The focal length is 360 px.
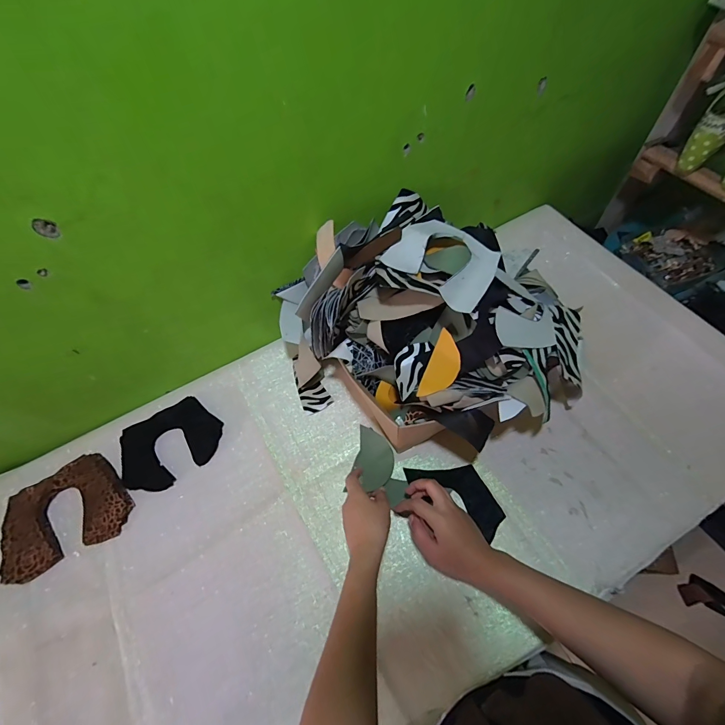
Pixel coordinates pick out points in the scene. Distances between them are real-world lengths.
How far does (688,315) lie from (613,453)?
30.4 centimetres

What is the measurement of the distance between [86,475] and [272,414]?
0.985ft

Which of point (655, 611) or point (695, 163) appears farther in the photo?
point (655, 611)

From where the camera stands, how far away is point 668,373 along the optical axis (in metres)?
0.60

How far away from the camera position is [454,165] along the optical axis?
606 millimetres

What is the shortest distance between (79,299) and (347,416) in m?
0.41

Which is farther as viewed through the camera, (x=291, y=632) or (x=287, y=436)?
(x=287, y=436)

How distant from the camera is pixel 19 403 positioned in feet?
1.68

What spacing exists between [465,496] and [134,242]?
22.24 inches

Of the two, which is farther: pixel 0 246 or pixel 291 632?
pixel 291 632

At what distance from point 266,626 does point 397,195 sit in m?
0.65

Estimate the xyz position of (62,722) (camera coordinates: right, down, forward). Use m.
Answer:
(-0.360, 0.433, 0.434)

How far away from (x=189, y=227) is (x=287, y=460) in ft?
1.21

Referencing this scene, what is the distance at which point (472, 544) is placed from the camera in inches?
17.02

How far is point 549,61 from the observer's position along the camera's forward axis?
54.7 cm

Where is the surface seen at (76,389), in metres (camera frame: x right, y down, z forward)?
(-0.431, 0.041, 0.545)

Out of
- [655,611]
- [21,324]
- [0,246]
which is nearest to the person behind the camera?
[0,246]

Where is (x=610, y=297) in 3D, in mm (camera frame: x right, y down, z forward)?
(461, -120, 671)

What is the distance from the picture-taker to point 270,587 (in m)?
0.50

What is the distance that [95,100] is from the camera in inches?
13.34

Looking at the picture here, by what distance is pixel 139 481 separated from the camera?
57.5 centimetres

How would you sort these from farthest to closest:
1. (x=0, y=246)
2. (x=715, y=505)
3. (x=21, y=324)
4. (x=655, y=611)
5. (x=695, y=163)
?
(x=655, y=611)
(x=695, y=163)
(x=715, y=505)
(x=21, y=324)
(x=0, y=246)

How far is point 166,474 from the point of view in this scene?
1.909 feet
